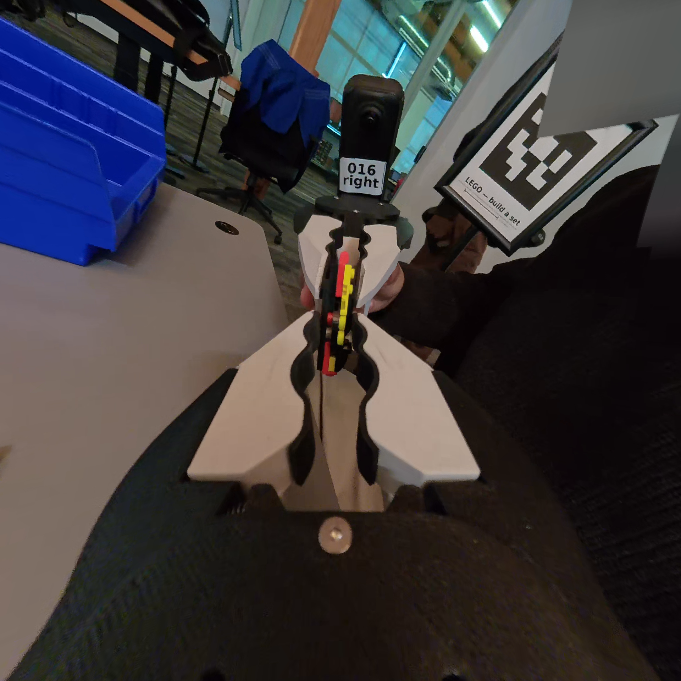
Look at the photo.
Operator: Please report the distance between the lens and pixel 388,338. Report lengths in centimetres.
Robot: around 11.1cm
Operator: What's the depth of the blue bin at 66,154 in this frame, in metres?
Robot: around 0.179m
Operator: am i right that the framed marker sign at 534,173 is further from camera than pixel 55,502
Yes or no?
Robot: yes
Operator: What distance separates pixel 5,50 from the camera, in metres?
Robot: around 0.269m
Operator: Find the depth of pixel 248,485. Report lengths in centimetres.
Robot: around 6.3cm
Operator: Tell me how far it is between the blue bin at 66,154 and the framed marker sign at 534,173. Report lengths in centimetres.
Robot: around 75.6cm
